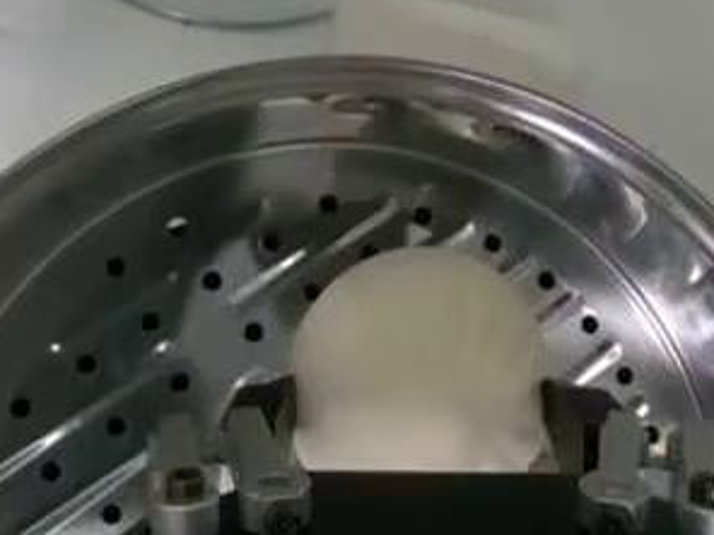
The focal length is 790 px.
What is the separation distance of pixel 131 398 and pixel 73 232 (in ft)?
0.19

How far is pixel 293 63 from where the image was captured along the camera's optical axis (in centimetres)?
22.2

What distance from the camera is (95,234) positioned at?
27.3cm

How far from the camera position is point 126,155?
0.23 m

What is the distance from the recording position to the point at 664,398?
0.29m

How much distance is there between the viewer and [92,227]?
0.894 feet

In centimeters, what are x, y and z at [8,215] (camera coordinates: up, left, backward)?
(1.4, 9.2, -21.0)

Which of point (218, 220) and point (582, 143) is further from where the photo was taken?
point (218, 220)

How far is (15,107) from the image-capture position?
434 mm

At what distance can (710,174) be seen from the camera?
1.560ft

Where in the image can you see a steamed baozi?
(416, 355)

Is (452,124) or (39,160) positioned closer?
(39,160)

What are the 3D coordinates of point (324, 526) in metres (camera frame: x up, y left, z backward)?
(-0.049, 0.006, -0.155)

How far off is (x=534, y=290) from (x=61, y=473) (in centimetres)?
17.6

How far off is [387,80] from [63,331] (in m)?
0.14

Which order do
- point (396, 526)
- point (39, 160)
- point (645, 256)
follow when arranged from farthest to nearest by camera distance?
point (645, 256)
point (39, 160)
point (396, 526)

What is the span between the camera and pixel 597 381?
29.5 centimetres

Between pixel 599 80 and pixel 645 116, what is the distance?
1.42 inches
